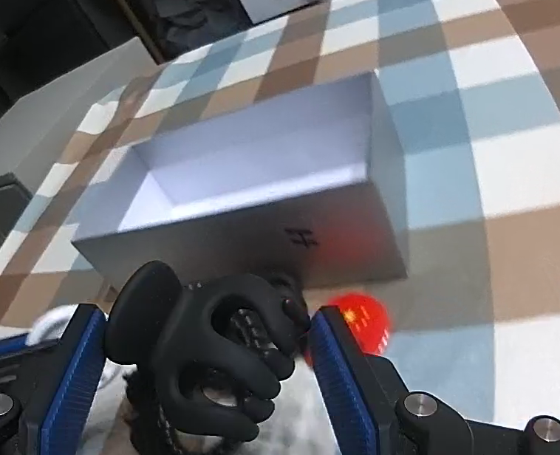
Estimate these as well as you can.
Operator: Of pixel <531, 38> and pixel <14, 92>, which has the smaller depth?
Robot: pixel <531, 38>
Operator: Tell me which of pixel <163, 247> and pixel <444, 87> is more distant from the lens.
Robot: pixel <444, 87>
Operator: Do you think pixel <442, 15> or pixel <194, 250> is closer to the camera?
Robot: pixel <194, 250>
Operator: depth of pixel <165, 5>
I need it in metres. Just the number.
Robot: 1.877
